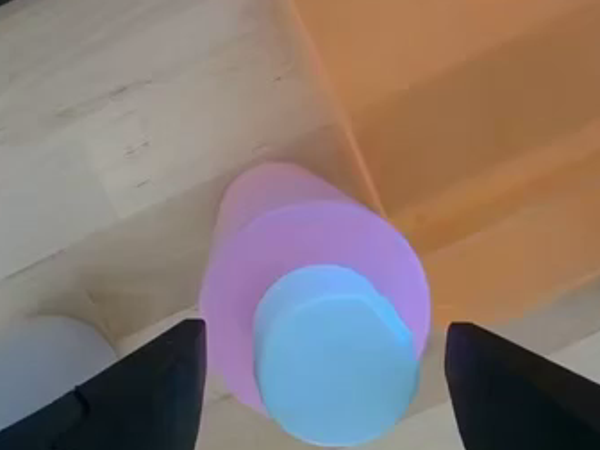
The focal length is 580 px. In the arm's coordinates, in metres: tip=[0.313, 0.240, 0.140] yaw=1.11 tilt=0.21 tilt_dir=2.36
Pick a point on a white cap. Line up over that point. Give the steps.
White cap: at (316, 304)
Where the gripper would land: (324, 346)
Error right in the picture: about -0.004 m
Error up in the picture: about 0.012 m
Picture right, in the arm's axes = (cos(yaw), sin(yaw)) = (cos(1.11), sin(1.11)) = (0.445, 0.896)
Picture up, in the arm's axes = (-sin(yaw), cos(yaw)) = (-0.896, 0.445)
Move = error right * picture right + error up * picture up = -0.004 * (0.445, 0.896) + 0.012 * (-0.896, 0.445) = (-0.013, 0.002) m
Target = tip + move = (0.313, 0.240) + (-0.013, 0.002) = (0.300, 0.242) m
Distance to move = sqrt((-0.013)^2 + 0.002^2) = 0.013 m
Lined up before moving (within 0.02 m)? 0.013 < 0.02, so yes
